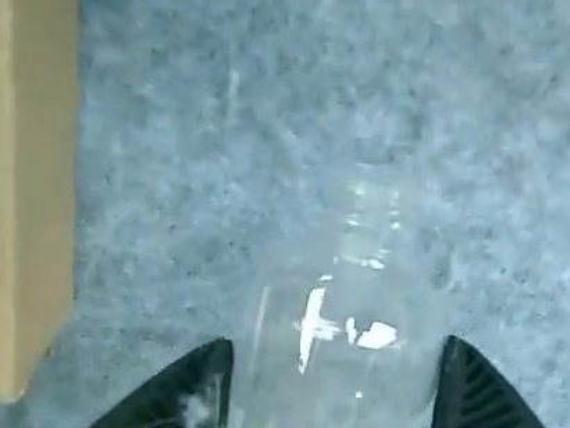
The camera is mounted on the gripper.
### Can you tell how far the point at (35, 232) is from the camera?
Approximately 125 millimeters.

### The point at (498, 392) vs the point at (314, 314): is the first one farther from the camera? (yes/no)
No.

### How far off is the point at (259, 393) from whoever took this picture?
Approximately 157 millimeters.

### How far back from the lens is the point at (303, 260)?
Approximately 155 millimeters.

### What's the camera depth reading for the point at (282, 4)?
Approximately 139 millimeters.

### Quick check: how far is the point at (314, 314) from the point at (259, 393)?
Approximately 26 millimeters.

